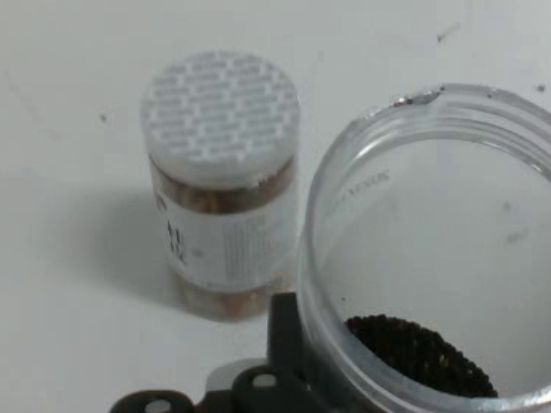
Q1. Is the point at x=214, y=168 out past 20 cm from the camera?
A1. Yes.

